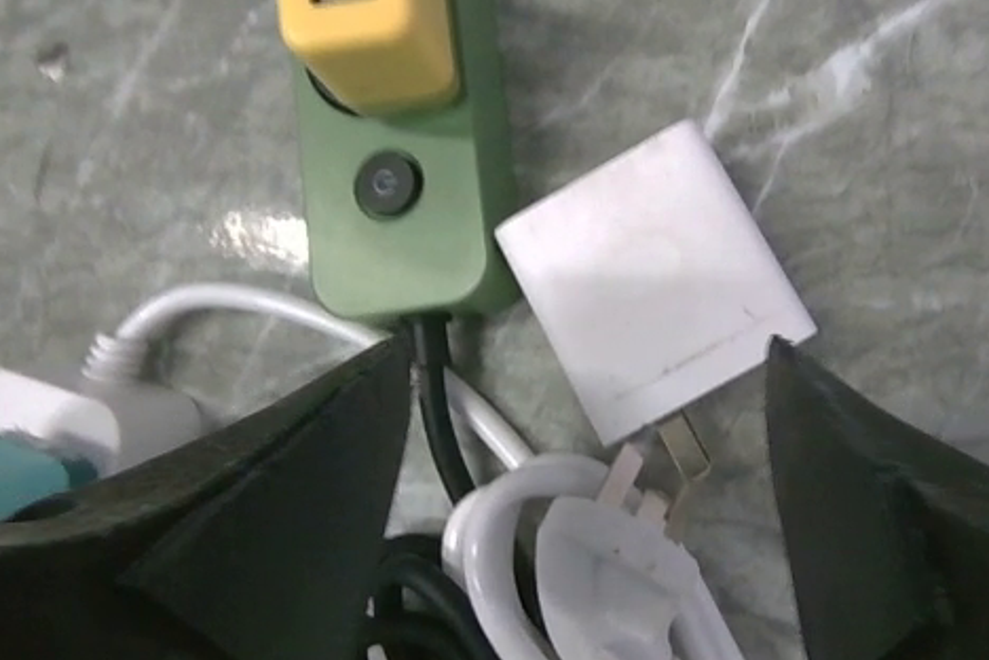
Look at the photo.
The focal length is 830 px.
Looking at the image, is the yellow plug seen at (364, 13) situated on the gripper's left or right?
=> Left.
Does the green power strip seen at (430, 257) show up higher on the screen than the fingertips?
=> Yep.
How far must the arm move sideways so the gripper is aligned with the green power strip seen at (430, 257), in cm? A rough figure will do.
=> Left 4 cm.
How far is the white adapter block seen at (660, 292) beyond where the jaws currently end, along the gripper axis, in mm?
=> 29 mm.
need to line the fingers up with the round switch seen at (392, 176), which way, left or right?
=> Left.
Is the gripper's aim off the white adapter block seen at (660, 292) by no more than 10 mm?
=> Nope.
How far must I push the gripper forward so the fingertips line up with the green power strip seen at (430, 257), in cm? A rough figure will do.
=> 4 cm.
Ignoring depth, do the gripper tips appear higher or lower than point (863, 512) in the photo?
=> Higher.
